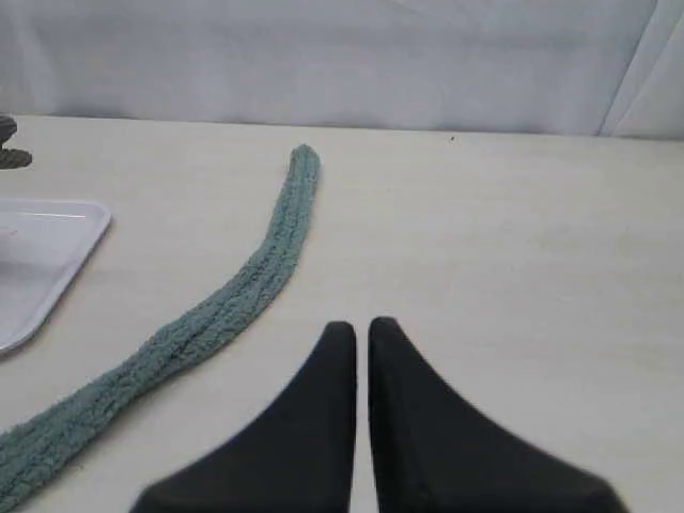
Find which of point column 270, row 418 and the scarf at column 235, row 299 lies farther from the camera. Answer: scarf at column 235, row 299
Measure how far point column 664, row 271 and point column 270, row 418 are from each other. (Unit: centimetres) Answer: 48.0
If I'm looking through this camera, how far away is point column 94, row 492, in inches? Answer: 10.7
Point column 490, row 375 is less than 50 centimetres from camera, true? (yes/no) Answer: Yes.
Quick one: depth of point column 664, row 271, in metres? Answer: 0.459
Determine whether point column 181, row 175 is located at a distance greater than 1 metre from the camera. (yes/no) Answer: No.
